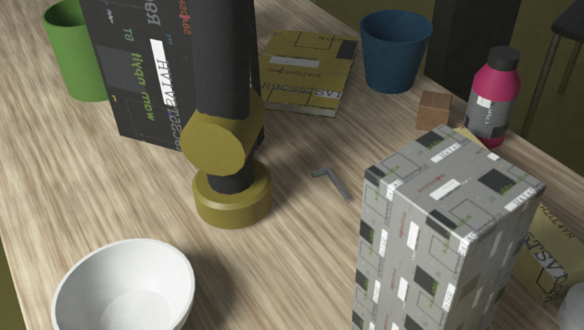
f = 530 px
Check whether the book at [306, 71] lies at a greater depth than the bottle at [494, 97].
yes
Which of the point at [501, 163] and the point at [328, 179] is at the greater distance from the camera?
point at [328, 179]
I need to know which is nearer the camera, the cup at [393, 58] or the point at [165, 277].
point at [165, 277]
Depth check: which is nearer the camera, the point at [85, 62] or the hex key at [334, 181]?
hex key at [334, 181]
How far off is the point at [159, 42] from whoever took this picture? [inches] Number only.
20.3
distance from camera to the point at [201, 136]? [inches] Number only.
17.7
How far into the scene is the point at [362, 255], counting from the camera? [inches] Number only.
13.8
